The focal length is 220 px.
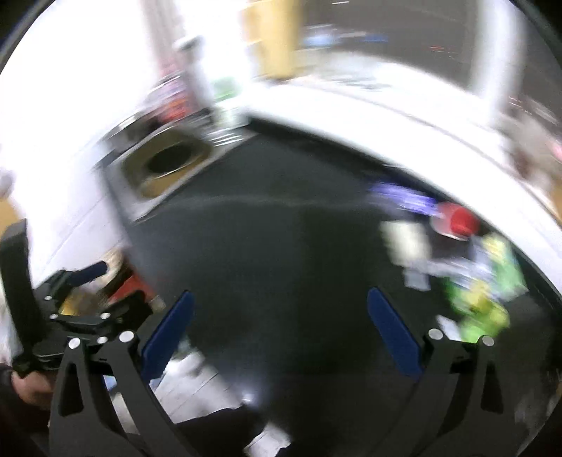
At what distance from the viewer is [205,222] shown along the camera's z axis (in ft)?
1.396

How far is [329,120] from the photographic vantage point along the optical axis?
1.550ft

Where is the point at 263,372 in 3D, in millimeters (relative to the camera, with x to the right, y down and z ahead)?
(-28, 203, 260)

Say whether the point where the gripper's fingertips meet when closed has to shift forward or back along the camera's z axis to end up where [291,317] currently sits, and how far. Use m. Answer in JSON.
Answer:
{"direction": "forward", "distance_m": 0.177}

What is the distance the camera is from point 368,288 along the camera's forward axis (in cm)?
31.9

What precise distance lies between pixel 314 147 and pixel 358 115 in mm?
161

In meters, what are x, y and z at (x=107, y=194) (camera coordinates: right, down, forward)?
(-0.595, -0.122, 0.548)

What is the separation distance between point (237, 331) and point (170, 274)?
171 millimetres

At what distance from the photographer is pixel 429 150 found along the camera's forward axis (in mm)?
346

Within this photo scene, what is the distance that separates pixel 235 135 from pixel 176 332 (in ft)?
2.075

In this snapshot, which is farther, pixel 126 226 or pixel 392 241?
pixel 126 226

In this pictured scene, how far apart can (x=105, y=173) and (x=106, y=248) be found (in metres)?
0.576

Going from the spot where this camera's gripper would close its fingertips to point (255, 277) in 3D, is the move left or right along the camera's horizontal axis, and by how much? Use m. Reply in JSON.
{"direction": "left", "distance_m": 0.045}

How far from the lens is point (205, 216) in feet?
1.428

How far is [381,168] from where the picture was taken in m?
0.450

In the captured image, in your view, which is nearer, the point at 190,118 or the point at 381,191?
the point at 381,191

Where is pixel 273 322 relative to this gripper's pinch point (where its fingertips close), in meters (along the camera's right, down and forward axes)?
(-0.015, 0.102, 0.174)

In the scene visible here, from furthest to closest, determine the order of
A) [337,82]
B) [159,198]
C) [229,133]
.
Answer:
[229,133], [159,198], [337,82]

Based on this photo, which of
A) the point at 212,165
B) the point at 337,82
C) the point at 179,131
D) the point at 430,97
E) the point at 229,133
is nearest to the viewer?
the point at 430,97

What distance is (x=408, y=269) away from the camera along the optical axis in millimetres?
326

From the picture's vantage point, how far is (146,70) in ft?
2.108

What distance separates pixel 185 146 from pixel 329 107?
53.4 cm

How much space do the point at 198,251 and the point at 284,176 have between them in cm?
24.9

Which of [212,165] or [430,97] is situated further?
[212,165]

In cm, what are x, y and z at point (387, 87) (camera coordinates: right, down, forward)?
(24.3, -33.3, 37.7)

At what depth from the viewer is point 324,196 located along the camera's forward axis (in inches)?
17.24

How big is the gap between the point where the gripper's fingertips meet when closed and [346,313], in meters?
0.216
